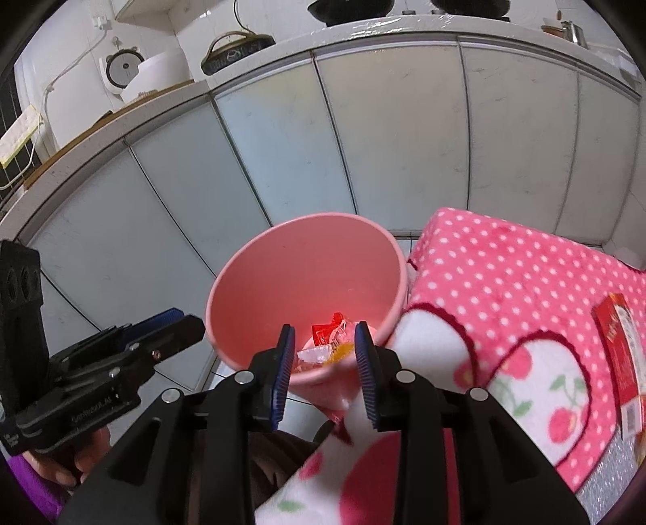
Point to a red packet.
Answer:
[622,355]

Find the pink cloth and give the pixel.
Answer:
(505,291)

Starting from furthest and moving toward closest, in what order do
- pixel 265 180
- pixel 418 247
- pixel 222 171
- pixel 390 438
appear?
1. pixel 265 180
2. pixel 222 171
3. pixel 418 247
4. pixel 390 438

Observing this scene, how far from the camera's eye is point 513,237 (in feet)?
0.668

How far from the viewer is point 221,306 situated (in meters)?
0.274

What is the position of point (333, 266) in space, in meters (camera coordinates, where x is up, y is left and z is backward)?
(-0.001, -0.014, -0.361)

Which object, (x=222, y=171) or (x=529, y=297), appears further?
(x=222, y=171)

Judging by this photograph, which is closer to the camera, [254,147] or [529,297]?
[529,297]

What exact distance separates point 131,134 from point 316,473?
0.727 meters

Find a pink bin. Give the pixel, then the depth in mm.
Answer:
(283, 283), 366 mm

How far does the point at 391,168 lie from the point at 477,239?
56.1 centimetres

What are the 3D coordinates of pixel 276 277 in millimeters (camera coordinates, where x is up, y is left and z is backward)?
(-16, 69, -355)

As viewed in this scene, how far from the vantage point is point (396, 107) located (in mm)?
558

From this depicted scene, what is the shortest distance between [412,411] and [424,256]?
194 millimetres

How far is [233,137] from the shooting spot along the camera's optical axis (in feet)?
2.468

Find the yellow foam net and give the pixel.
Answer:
(343, 349)

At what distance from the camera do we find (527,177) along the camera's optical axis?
54.6 centimetres

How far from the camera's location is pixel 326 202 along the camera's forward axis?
877 mm

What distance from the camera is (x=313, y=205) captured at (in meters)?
0.906

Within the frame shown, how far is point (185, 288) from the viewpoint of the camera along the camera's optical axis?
0.640 meters

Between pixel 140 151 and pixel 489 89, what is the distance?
0.918m
